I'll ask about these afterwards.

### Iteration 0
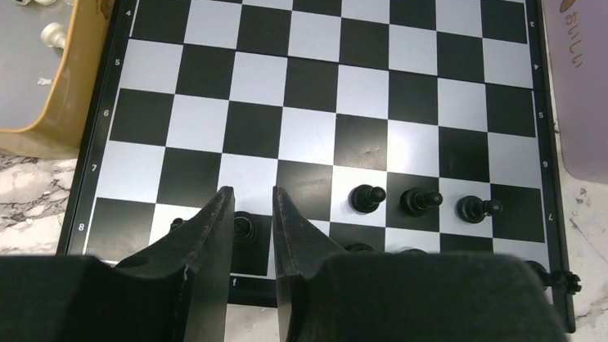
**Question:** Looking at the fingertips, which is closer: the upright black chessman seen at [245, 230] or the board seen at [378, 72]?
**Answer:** the upright black chessman


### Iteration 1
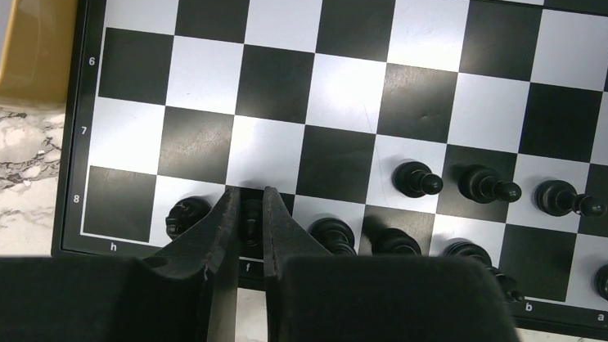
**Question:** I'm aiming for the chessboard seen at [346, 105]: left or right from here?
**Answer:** right

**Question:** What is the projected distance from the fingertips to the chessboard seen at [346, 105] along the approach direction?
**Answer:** 3.4 cm


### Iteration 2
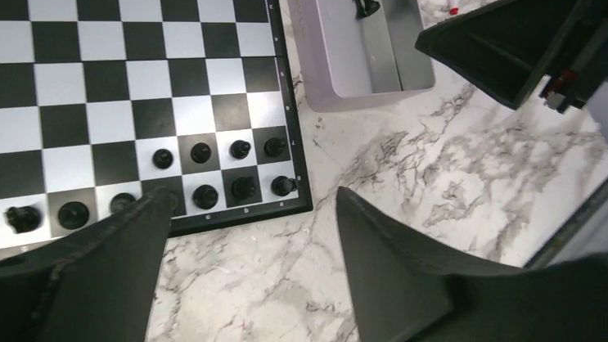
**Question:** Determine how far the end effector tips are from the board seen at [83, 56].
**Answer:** 20.1 cm


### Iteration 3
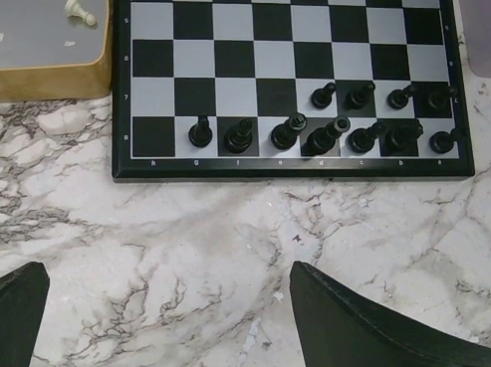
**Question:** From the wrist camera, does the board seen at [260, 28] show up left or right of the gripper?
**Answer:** right


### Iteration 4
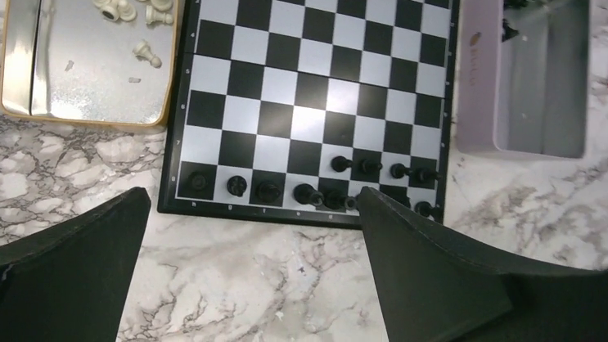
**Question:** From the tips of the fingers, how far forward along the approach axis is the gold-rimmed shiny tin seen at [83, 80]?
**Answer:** 16.3 cm


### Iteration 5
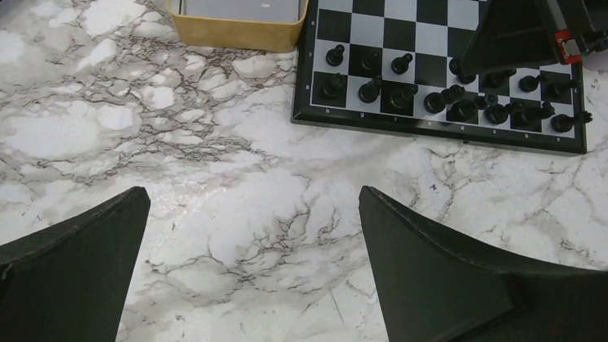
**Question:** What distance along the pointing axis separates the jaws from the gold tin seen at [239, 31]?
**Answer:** 19.5 cm

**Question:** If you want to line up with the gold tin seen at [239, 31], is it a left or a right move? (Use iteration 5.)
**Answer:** left

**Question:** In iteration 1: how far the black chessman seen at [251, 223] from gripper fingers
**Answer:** 1.2 cm

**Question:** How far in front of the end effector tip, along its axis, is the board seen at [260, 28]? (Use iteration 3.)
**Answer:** 25.1 cm

